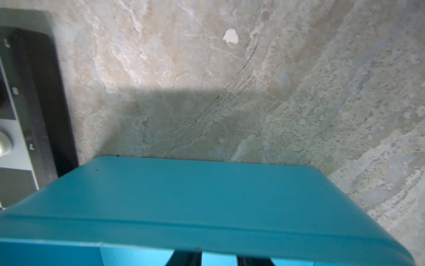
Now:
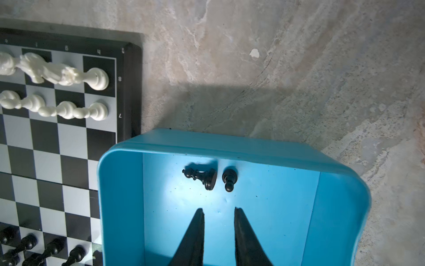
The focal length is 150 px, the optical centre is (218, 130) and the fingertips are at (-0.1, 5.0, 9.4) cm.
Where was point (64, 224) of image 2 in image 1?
out of view
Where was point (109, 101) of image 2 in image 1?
[9, 126]
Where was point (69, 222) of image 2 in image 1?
out of view
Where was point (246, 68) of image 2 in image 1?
[219, 61]
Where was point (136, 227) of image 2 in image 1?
out of view
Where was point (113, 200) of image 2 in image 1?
out of view
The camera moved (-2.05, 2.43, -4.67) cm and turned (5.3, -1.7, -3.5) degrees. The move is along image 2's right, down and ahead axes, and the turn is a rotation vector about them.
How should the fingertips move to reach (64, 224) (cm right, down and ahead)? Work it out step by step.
Same point in image 1: out of view, so can't triangulate
Depth by eye ≈ 17.1 cm
Right of the camera ≈ -17.7 cm
Down from the camera ≈ 10.1 cm
Offset = (right, down, depth) − fingertips = (-17.7, 10.1, 17.1) − (-0.1, 5.0, 9.4) = (-17.6, 5.1, 7.7) cm
Between the fingers? no
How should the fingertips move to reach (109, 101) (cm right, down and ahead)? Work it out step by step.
Same point in image 1: (9, 126)
Lens distortion: small
With the camera's turn undone = (9, 126) rotated by (-5.3, 1.7, 3.5) degrees = (22, 128)
Disparity in x = 22 − 109 = -87 px
Pixels from centre = 22 − 218 = -196 px
Depth = (focal length × move right − pixels from centre × move ahead) ÷ disparity = (150 × (-2.05) − (-196) × (-4.67)) ÷ (-87) = (-307.5 − 915.32) ÷ (-87) = -1222.82 ÷ (-87) = 14.1 cm
Right of the camera = (x − centre x) × depth ÷ focal length = (109 − 218) × 14.1 ÷ 150 = -10.2 cm
Down from the camera = (y − centre y) × depth ÷ focal length = (101 − 130) × 14.1 ÷ 150 = -2.7 cm
Offset = (right, down, depth) − fingertips = (-10.2, -2.7, 14.1) − (-0.1, 5.0, 9.4) = (-10.1, -7.7, 4.7) cm
Between the fingers? no
